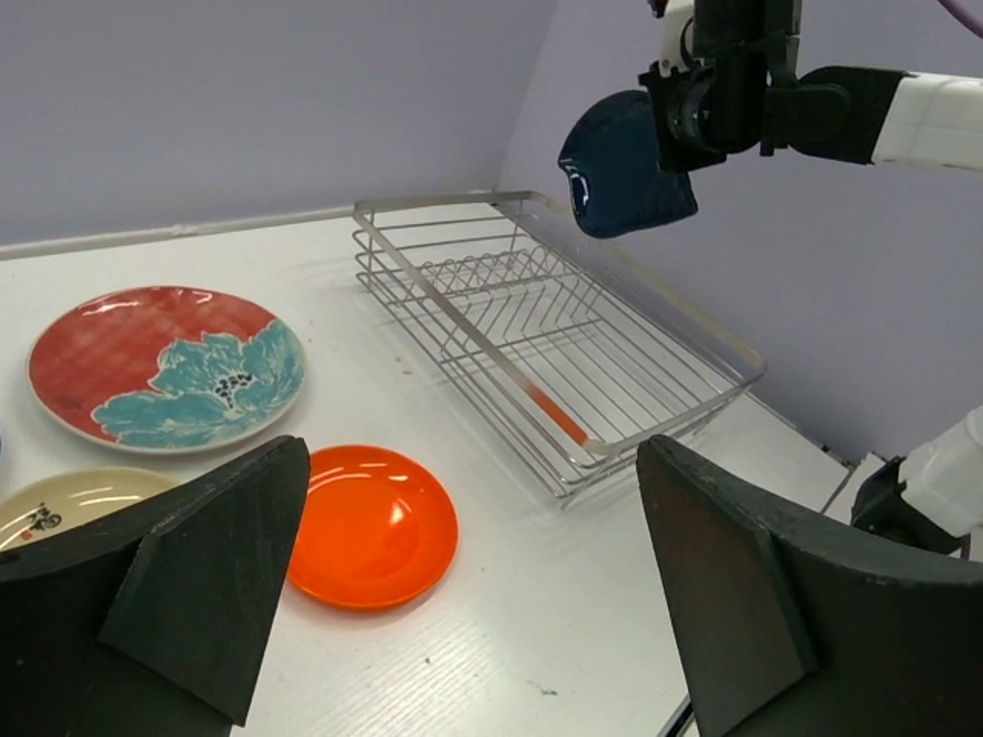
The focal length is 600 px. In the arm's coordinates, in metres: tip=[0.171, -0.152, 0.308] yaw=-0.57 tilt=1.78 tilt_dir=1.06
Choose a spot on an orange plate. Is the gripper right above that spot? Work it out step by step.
Orange plate: at (377, 538)
Spot straight below the gripper: below the picture
Offset right in the picture ~ -0.001 m
Offset up in the picture ~ 0.185 m
Picture right, in the arm's axes = (cos(yaw), sin(yaw)) = (cos(-0.57), sin(-0.57)) = (0.842, -0.540)
Picture up, in the arm's axes = (-sin(yaw), cos(yaw)) = (0.540, 0.842)
Move = offset right * picture right + offset up * picture up = -0.001 * (0.842, -0.540) + 0.185 * (0.540, 0.842) = (0.099, 0.156) m
Target = tip + move = (0.171, -0.152) + (0.099, 0.156) = (0.270, 0.004) m
Distance to move = sqrt(0.099**2 + 0.156**2) = 0.185 m
Lined up (within 0.02 m)? 0.185 >= 0.02, so no
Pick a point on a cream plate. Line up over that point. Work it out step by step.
Cream plate: at (63, 502)
Spot straight below the gripper: below the picture
Offset right in the picture ~ -0.220 m
Offset up in the picture ~ 0.165 m
Picture right, in the arm's axes = (cos(yaw), sin(yaw)) = (cos(-0.57), sin(-0.57)) = (0.842, -0.540)
Picture up, in the arm's axes = (-sin(yaw), cos(yaw)) = (0.540, 0.842)
Move = offset right * picture right + offset up * picture up = -0.220 * (0.842, -0.540) + 0.165 * (0.540, 0.842) = (-0.096, 0.258) m
Target = tip + move = (0.171, -0.152) + (-0.096, 0.258) = (0.075, 0.106) m
Distance to move = sqrt((-0.096)**2 + 0.258**2) = 0.275 m
Lined up before the move (within 0.02 m)? 0.275 >= 0.02, so no
